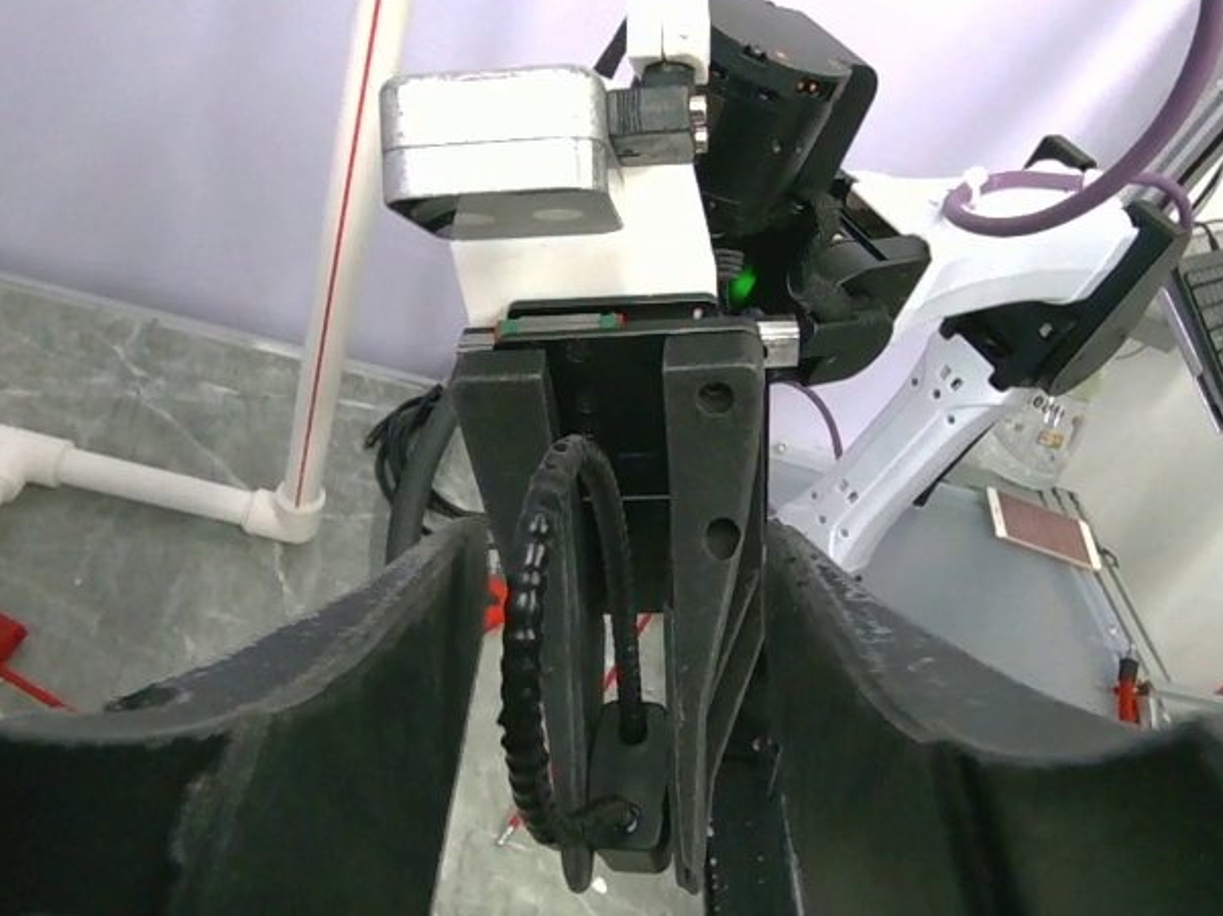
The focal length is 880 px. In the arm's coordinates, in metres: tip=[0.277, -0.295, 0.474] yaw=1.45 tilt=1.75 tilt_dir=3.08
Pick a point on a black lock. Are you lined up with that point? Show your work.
Black lock: pixel (629, 764)
Going straight down, the gripper lands: below the picture
Error right in the picture ≈ 0.027 m
Error up in the picture ≈ 0.005 m
Picture right, in the arm's axes = (cos(yaw), sin(yaw)) = (cos(1.45), sin(1.45)) = (0.121, 0.993)
Picture up, in the arm's axes = (-sin(yaw), cos(yaw)) = (-0.993, 0.121)
Move = error right * picture right + error up * picture up = 0.027 * (0.121, 0.993) + 0.005 * (-0.993, 0.121) = (-0.002, 0.027) m
Goal = tip + move = (0.277, -0.295) + (-0.002, 0.027) = (0.275, -0.268) m
Length of the move = sqrt((-0.002)^2 + 0.027^2) = 0.027 m
Lined up (within 0.02 m)? 0.027 >= 0.02, so no
